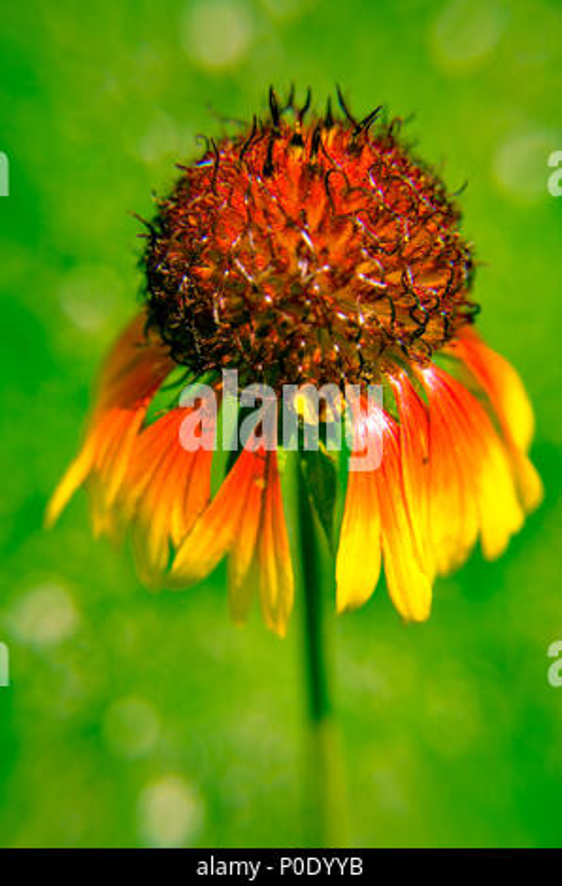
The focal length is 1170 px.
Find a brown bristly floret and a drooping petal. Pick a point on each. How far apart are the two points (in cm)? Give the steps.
Brown bristly floret: pixel (308, 253), depth ≈ 8.7 cm
Drooping petal: pixel (381, 526), depth ≈ 9.1 cm
Difference in the image plane ≈ 2.1 cm
Depth difference = 9.1 - 8.7 = 0.4 cm
Total distance = √(difference in the image plane² + depth difference²) = √(2.1² + 0.4²) = 2.1 cm
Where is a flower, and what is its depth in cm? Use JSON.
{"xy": [308, 317], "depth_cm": 8.7}
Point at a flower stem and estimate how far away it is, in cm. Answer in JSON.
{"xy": [317, 692], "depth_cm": 9.6}
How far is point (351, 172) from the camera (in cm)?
9.1
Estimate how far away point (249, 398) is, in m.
0.090
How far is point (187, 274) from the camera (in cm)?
9.1
